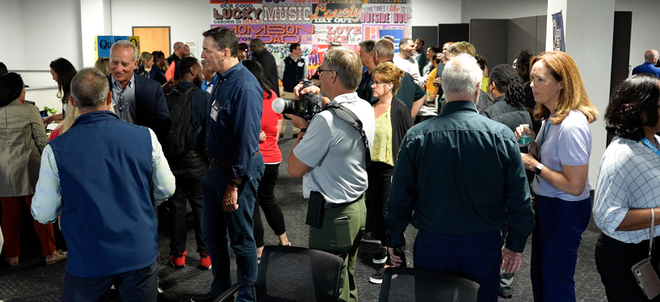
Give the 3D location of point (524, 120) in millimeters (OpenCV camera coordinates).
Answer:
(1162, -181, 3151)

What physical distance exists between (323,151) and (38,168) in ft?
8.28

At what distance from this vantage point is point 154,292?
7.21ft

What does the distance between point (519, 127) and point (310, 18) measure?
35.8 ft

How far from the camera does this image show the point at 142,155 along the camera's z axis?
2.08 metres

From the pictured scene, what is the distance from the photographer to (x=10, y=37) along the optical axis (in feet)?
40.7

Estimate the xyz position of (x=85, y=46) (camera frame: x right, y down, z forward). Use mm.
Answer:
(-5803, -2482, 12529)

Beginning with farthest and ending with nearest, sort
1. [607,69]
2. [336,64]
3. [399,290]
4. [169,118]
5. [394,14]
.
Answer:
[394,14]
[607,69]
[169,118]
[336,64]
[399,290]

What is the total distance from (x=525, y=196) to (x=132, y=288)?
157cm

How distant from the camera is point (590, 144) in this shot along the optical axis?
88.1 inches

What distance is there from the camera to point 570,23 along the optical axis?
5.12m

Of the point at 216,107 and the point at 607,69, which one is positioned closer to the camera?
the point at 216,107

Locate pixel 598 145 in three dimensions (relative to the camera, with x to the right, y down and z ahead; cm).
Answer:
(277, -5, 545)

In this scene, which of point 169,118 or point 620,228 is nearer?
point 620,228

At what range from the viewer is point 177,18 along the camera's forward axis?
12.6 meters

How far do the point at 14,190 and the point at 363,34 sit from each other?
1001cm

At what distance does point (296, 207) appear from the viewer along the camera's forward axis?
17.7 feet

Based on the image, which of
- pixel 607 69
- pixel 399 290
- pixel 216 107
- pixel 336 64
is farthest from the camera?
pixel 607 69

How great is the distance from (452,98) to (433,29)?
406 inches

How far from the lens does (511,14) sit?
520 inches

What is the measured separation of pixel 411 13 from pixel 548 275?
1097cm

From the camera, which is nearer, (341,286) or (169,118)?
(341,286)

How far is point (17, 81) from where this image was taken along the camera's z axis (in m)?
3.58
